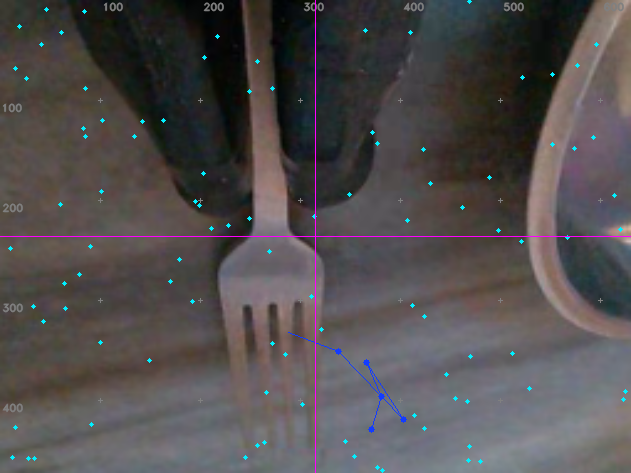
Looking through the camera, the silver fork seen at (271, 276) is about 11.6 centimeters away.
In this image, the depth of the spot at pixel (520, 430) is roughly 19.2 centimeters.
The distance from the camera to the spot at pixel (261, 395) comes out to 13.5 centimeters.
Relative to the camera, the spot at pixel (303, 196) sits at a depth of 10.2 centimeters.
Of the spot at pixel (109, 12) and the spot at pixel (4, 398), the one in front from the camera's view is the spot at pixel (109, 12).
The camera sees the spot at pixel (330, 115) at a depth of 7.0 centimeters.
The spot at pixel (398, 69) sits 6.7 centimeters from the camera.
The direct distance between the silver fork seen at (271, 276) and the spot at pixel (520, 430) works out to 12.7 centimeters.
